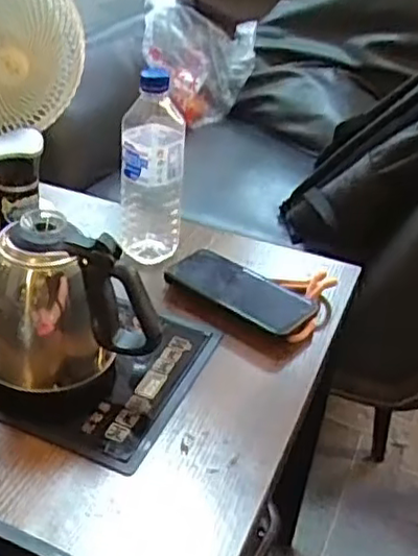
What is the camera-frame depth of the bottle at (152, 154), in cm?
79.5
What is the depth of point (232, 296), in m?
0.77
